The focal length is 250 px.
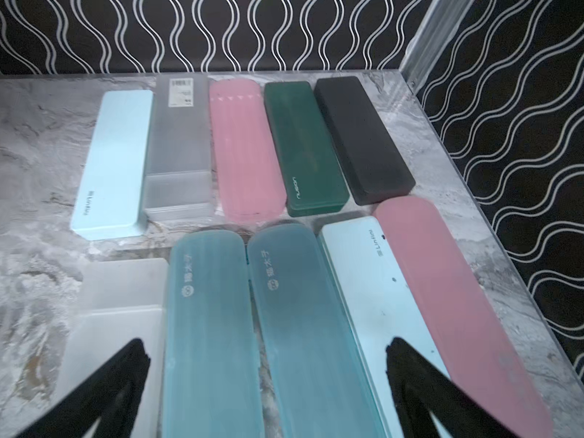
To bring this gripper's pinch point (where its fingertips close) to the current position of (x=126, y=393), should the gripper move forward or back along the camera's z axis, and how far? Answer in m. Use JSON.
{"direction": "back", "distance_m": 0.019}

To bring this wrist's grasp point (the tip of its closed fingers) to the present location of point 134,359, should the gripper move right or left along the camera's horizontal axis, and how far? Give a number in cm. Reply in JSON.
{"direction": "left", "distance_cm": 4.6}

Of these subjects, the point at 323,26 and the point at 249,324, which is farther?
the point at 323,26

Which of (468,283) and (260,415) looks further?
(468,283)

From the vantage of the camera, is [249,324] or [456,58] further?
[456,58]

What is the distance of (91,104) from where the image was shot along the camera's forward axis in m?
0.322

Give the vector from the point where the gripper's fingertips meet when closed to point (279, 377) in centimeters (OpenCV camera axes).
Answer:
(-0.3, 7.2, 10.6)

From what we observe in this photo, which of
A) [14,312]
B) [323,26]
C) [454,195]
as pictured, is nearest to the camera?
[14,312]

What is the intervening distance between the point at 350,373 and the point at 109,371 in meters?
0.189

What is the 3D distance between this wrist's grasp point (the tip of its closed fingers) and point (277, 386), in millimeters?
129

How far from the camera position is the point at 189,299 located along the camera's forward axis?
21.6 cm

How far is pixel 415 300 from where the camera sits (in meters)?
0.243

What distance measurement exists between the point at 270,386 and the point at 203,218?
169 millimetres

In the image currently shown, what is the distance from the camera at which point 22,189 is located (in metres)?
0.249

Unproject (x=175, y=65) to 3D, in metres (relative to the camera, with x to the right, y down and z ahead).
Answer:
(-0.202, -0.247, 0.400)

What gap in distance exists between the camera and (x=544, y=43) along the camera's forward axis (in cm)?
29.3

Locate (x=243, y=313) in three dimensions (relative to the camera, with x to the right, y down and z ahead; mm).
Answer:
(-45, 80, 220)

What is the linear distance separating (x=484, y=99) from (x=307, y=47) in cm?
27.4

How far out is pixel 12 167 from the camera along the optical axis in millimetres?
258

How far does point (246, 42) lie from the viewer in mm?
396

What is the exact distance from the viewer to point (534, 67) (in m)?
0.303

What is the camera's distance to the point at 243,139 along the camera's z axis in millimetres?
315

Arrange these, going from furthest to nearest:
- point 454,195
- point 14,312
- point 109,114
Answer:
1. point 454,195
2. point 109,114
3. point 14,312

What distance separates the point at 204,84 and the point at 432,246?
0.350 metres

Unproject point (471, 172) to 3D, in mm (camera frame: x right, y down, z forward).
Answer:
(254, -63, 377)

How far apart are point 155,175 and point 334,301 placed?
0.750 feet

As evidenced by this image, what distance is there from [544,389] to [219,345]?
0.305 m
